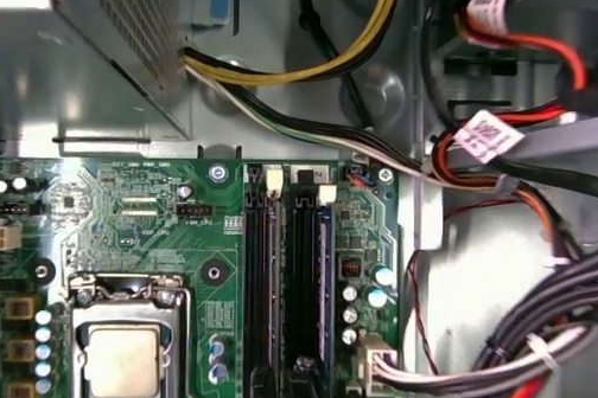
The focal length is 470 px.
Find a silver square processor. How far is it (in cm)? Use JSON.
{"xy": [123, 367], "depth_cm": 20.0}
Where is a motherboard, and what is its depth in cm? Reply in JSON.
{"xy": [70, 302], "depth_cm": 20.1}
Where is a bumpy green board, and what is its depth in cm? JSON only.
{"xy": [109, 219], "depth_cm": 20.5}
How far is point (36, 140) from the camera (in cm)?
20.9
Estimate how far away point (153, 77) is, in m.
0.131
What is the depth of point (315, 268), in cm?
19.4
